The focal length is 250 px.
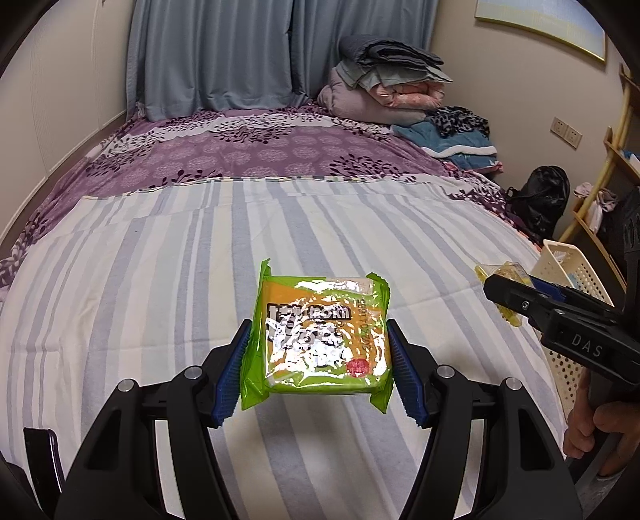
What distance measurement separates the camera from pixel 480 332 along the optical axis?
0.828 ft

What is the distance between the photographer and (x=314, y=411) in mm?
183

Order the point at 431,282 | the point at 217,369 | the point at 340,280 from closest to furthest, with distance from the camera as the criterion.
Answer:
the point at 217,369
the point at 340,280
the point at 431,282

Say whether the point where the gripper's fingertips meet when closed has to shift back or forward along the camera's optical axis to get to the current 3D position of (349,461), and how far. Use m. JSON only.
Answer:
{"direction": "forward", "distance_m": 0.021}

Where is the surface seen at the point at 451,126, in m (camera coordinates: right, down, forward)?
(0.675, -0.689, 0.973)

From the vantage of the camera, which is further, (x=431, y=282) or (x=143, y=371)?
(x=431, y=282)

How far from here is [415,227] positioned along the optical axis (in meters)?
0.41

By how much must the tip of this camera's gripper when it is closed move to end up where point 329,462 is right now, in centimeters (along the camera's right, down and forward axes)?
(1.0, 12.7, 2.0)

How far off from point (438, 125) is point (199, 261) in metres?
1.28

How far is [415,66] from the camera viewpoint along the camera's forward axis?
0.88 m

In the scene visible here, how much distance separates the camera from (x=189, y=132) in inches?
32.63

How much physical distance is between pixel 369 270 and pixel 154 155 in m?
0.83

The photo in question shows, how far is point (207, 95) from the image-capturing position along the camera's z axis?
100.6 cm

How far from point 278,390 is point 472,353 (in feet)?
0.82

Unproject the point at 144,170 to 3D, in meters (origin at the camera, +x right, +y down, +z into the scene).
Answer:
(-0.540, -0.286, 0.590)

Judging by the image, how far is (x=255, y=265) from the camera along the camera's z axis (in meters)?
0.30

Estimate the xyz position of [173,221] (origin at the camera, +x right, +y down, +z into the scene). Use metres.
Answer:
(-0.238, -0.067, 0.355)

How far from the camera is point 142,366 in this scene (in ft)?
0.59

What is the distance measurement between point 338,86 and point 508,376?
1.43m

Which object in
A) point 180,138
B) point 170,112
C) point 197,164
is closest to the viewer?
point 197,164

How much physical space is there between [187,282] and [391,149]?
37.18 inches

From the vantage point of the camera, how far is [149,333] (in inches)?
8.16

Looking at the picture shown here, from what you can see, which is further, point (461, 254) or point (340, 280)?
point (461, 254)

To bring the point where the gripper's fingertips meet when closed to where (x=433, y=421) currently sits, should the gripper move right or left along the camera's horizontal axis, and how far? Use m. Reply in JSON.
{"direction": "right", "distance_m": 0.036}

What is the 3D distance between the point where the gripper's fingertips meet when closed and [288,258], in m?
0.19

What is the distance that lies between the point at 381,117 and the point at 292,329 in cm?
135.0

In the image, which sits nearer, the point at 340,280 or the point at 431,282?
the point at 340,280
